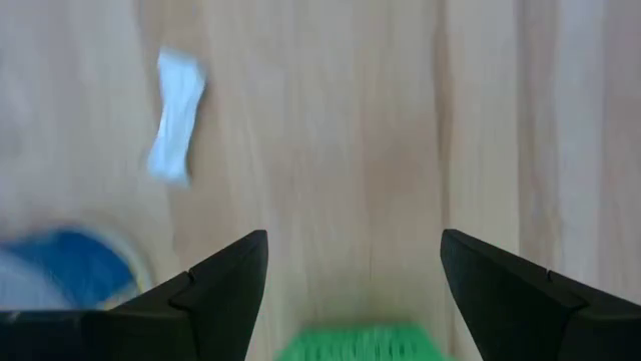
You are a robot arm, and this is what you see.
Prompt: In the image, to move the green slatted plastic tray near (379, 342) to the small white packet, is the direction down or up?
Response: Up.

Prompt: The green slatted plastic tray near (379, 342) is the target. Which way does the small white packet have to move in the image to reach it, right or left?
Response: Right.

